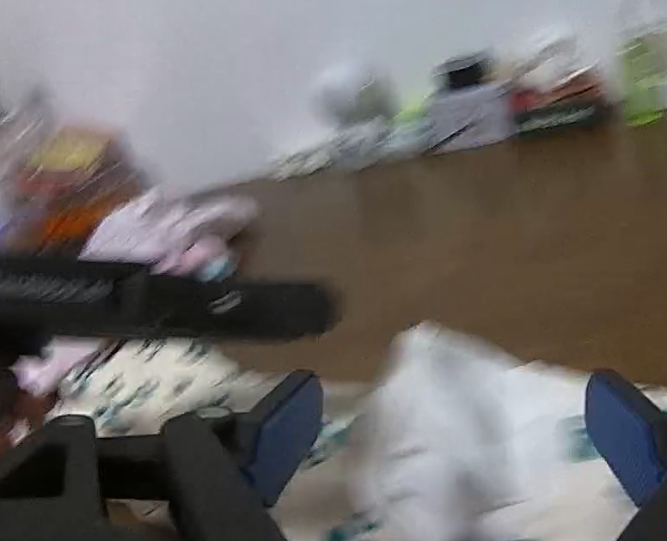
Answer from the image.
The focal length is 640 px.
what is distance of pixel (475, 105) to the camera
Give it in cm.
~70.2cm

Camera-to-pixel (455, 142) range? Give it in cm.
~71.9cm

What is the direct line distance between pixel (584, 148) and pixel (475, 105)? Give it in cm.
~17.1cm

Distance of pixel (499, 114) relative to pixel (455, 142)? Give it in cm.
~6.0cm

